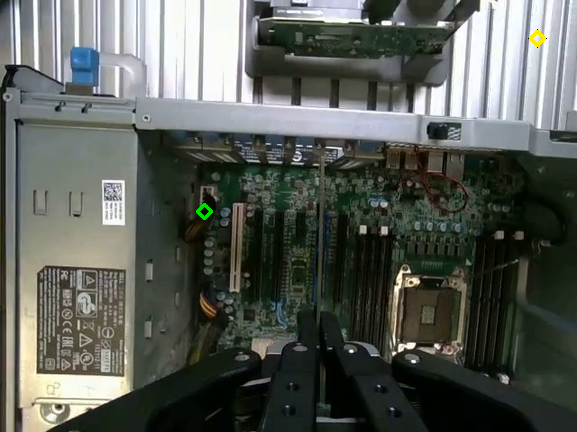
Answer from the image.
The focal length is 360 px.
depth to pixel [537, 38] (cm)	37
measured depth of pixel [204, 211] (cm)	29
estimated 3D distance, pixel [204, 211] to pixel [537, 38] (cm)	39
